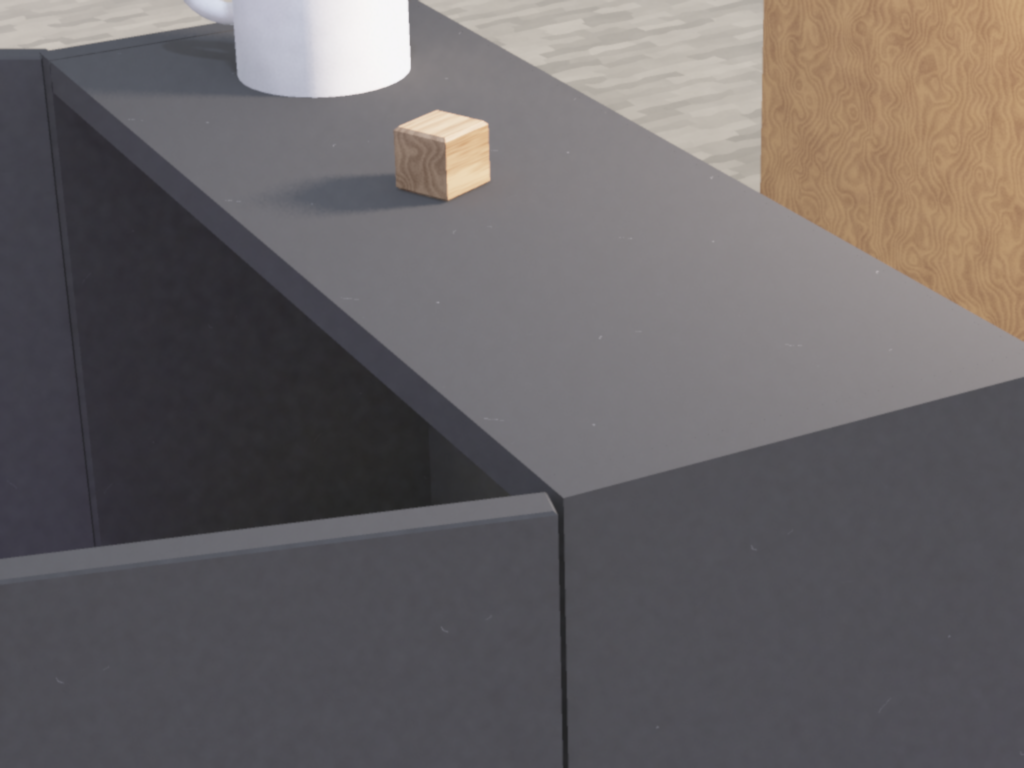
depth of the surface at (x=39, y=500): 1.217 m
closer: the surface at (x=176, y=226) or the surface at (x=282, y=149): The surface at (x=282, y=149)
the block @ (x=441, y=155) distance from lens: 0.933 m
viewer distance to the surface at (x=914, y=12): 1.560 m
